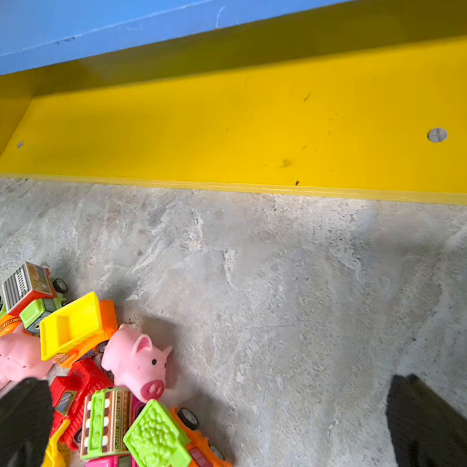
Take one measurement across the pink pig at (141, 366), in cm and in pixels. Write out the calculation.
True span ≈ 4.0 cm
Endpoints: (106, 347), (164, 378)
Apparent span = √((164 − 106)² + (378 − 347)²) = 66 px
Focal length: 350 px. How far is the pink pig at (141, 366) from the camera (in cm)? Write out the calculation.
Distance = focal length × true span / apparent span = 350 × 4.0 / 66 = 21.2 cm
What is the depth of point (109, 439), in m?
0.18
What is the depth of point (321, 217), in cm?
21.7
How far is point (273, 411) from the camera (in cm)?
18.5
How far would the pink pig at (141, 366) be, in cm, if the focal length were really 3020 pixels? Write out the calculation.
Distance = focal length × true span / apparent span = 3020 × 4.0 / 66 = 183.0 cm
